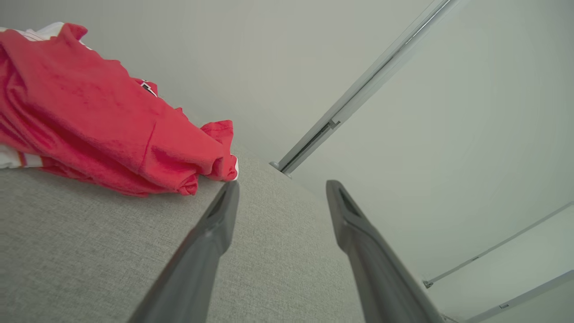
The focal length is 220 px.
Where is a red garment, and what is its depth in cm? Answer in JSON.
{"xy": [120, 142], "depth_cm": 16.2}
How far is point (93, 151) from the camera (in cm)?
16.1
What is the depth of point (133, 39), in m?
0.603
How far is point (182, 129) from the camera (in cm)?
21.2
